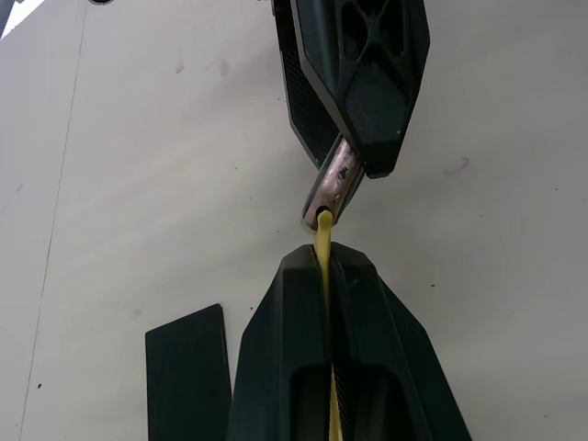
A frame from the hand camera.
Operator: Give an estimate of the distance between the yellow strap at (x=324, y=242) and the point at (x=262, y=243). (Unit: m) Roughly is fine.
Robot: Roughly 0.11 m
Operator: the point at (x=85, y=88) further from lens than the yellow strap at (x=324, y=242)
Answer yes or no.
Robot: Yes
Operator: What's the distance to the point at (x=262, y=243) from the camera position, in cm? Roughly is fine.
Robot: Roughly 20 cm
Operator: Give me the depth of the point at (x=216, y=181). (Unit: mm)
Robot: Roughly 230 mm
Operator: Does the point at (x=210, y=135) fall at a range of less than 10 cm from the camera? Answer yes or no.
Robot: No
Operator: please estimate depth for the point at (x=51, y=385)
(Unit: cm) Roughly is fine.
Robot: Roughly 24 cm
